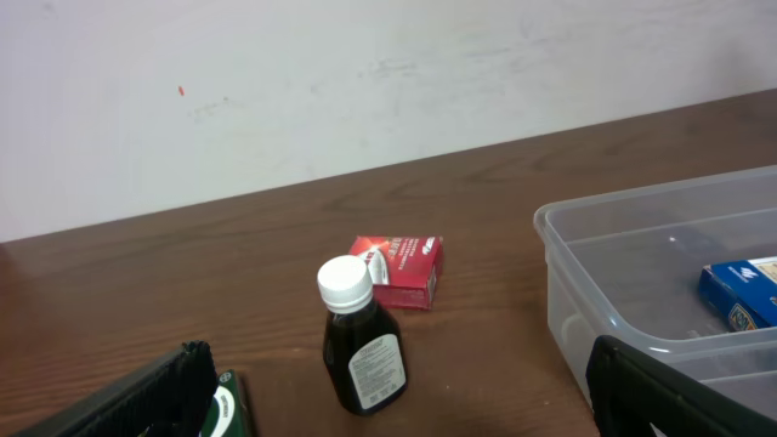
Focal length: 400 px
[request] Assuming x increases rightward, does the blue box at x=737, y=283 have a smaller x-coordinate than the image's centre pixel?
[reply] No
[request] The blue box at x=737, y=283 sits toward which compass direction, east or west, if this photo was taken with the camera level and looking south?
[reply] West
